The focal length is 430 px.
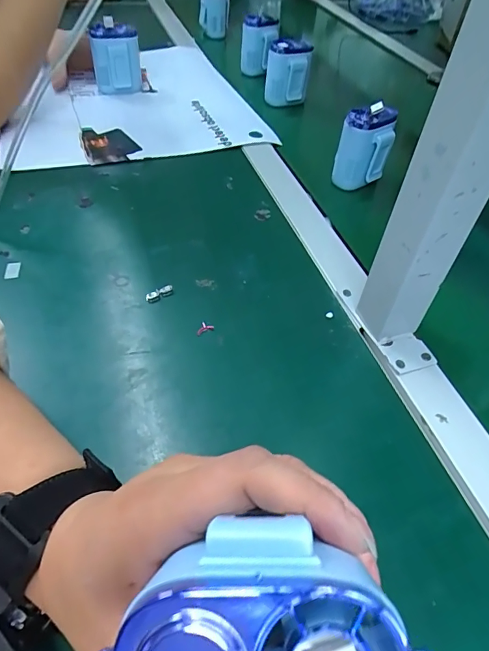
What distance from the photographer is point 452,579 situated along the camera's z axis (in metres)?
0.25

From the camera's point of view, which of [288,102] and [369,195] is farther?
[288,102]

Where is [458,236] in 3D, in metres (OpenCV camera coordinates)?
(0.142, -0.059, 0.286)

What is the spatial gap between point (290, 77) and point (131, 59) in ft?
0.80

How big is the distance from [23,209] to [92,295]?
15.8 centimetres

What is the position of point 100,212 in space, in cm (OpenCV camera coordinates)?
(-15.6, -12.2, 46.6)

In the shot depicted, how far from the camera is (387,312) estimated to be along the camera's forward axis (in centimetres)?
33.6

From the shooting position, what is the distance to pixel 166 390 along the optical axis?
32.0cm

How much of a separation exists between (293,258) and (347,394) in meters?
0.16

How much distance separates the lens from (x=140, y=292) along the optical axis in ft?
1.25

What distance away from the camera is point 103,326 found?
0.35 metres

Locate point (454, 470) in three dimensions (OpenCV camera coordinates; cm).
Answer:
(14.4, 9.9, 29.4)

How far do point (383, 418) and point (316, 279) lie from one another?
5.92 inches

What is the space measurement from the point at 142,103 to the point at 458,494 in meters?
0.67

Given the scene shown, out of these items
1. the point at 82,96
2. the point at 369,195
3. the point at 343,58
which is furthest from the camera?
the point at 343,58

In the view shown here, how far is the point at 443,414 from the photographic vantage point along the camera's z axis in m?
0.32

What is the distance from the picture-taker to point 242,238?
1.446 ft

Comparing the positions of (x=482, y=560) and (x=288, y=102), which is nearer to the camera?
(x=482, y=560)

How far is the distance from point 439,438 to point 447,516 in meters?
0.05

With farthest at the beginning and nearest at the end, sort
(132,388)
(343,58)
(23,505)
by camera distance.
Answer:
(343,58) → (132,388) → (23,505)

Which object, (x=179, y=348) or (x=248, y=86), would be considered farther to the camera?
(x=248, y=86)

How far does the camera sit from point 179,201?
46.7 cm

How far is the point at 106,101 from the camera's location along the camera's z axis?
65.2cm
